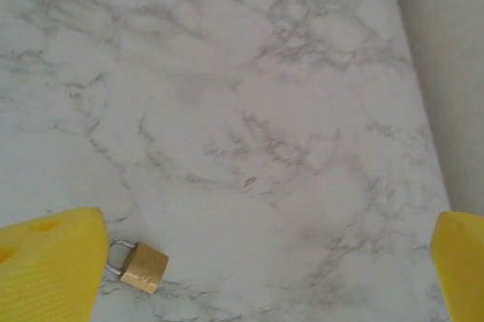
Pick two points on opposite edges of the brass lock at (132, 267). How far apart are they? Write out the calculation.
Real span: about 2.5 cm
Edge pixels: (126, 283), (143, 244)
Span in pixels = sqrt((143 - 126)^2 + (283 - 244)^2) = 43 px
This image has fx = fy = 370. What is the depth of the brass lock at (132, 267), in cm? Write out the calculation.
Depth = focal length * real span / span in pixels = 370 * 2.5 / 43 = 21.5 cm
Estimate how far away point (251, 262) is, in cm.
30.4
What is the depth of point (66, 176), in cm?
22.7
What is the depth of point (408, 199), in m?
0.510
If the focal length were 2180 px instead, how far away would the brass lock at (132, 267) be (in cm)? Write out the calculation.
Depth = focal length * real span / span in pixels = 2180 * 2.5 / 43 = 126.7 cm
